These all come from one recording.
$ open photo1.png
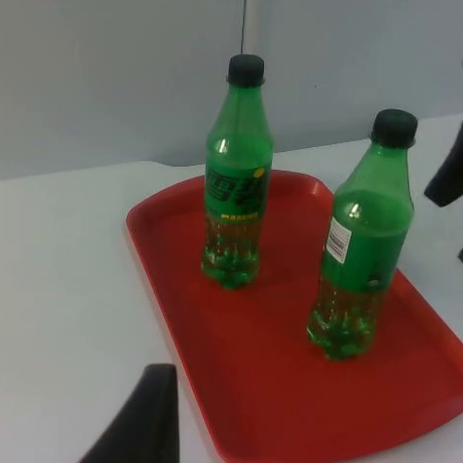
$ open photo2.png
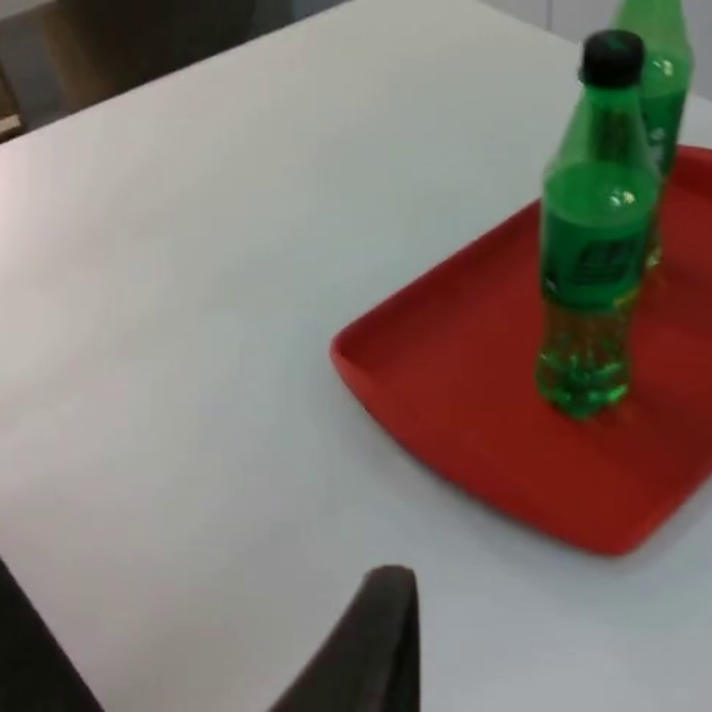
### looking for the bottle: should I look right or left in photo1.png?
right

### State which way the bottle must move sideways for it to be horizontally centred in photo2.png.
left

